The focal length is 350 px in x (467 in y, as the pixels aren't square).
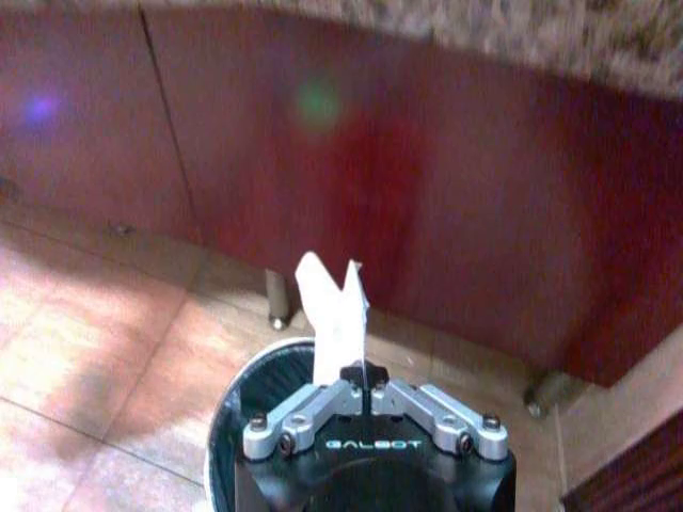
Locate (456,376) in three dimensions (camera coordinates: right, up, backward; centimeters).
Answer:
(25.6, -19.0, -78.8)

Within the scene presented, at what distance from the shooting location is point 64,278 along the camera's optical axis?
0.875 meters

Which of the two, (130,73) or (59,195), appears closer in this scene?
(130,73)

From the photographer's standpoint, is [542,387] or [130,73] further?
[542,387]

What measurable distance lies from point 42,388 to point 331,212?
707 millimetres

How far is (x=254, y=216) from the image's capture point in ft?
1.922

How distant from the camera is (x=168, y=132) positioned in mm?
537

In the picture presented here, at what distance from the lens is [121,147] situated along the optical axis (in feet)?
1.907

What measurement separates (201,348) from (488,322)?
625mm

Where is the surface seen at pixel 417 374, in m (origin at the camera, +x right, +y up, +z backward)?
(0.168, -0.188, -0.787)

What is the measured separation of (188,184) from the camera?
0.589 m

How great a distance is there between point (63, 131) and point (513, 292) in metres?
0.774

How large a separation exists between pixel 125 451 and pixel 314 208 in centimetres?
54.2

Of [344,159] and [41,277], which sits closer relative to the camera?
[344,159]

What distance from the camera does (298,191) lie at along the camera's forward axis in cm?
53.1

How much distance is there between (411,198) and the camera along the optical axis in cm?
48.3

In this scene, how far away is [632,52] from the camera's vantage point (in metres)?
0.334
